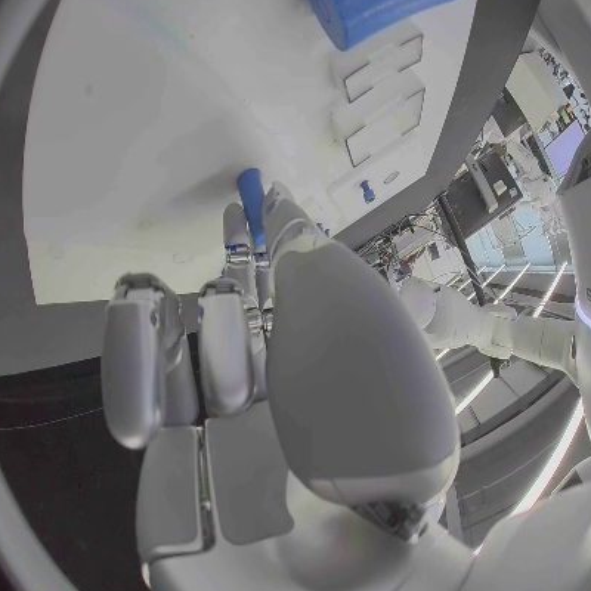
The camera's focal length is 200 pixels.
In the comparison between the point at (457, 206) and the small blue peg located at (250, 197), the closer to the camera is the small blue peg located at (250, 197).
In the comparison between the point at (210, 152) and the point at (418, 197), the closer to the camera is the point at (210, 152).
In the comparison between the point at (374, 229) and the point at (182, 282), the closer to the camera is the point at (182, 282).
